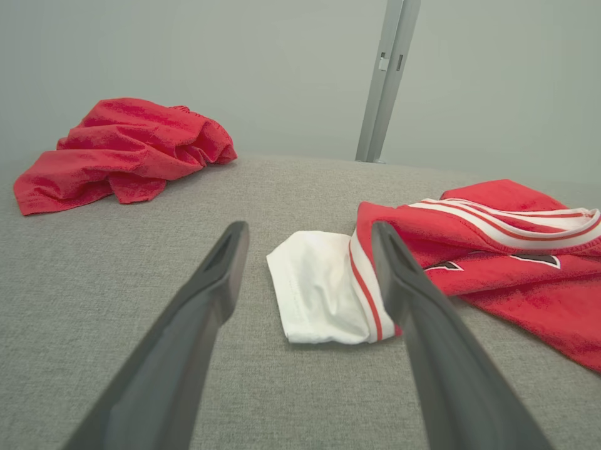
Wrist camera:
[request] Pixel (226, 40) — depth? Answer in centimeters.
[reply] Its depth is about 63.6 centimeters.
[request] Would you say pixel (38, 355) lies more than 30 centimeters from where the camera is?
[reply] no
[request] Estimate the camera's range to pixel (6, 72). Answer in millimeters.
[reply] The camera is 631 millimeters from pixel (6, 72).
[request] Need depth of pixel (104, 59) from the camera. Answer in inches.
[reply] Around 25.1 inches.
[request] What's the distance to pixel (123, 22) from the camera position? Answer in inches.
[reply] About 23.6 inches.
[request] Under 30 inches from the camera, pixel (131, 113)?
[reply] yes
